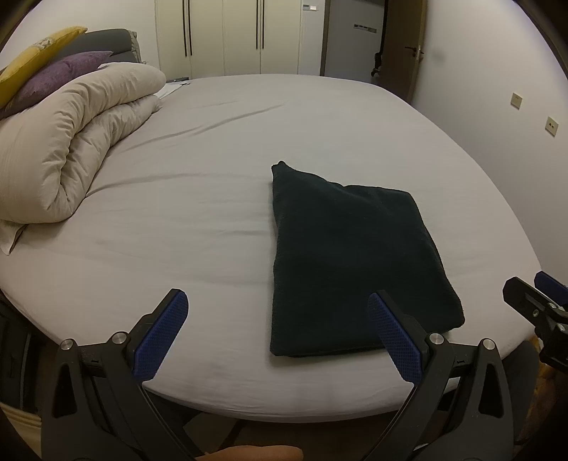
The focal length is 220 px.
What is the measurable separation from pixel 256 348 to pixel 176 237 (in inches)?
8.32

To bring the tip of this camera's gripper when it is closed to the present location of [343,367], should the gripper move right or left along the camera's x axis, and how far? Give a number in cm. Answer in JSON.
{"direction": "right", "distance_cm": 7.0}

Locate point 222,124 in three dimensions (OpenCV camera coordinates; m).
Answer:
(-0.178, -0.324, 0.604)

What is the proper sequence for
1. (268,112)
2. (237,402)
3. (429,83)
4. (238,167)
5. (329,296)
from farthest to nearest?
(429,83), (268,112), (238,167), (329,296), (237,402)

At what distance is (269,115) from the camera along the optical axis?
65.4 centimetres

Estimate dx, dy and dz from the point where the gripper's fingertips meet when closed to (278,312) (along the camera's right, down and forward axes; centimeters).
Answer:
(-0.1, 5.7, 10.0)

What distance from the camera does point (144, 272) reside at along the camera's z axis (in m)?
0.272

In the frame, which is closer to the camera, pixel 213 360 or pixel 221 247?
pixel 213 360

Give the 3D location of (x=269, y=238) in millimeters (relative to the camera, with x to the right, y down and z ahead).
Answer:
(-14, 13, 323)

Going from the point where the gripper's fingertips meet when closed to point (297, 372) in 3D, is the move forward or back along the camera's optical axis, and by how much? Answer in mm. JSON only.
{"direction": "forward", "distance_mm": 63}

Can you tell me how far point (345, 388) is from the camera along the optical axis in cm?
17.9

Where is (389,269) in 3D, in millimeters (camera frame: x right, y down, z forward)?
(145, 53, 259)

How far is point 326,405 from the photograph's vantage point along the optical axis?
0.546 feet

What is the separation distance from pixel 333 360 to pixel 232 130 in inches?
23.63

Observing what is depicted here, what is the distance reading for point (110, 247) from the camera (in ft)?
0.961

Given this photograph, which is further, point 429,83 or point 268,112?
point 429,83

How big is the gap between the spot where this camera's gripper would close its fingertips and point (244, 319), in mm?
134

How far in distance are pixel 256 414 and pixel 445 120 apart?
2.444 metres

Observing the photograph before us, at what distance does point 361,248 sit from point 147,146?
0.609 metres

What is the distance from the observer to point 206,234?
0.327 meters

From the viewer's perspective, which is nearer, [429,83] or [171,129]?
[171,129]

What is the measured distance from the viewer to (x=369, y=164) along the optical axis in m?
0.467

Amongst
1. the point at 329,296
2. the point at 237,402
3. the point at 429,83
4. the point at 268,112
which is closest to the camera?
the point at 237,402

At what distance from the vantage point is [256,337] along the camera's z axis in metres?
0.223

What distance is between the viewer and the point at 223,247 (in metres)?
0.311

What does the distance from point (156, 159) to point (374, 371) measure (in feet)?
1.987

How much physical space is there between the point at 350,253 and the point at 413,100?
276.5cm
